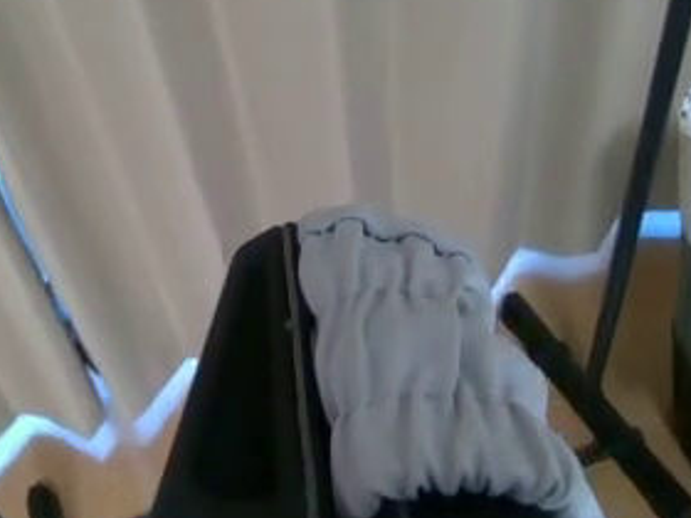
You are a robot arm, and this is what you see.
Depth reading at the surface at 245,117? 921 mm
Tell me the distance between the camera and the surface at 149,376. 1125 mm
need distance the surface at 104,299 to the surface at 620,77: 693 mm
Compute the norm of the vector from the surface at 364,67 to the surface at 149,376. 532 mm
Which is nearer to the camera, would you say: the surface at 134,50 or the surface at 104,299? the surface at 134,50
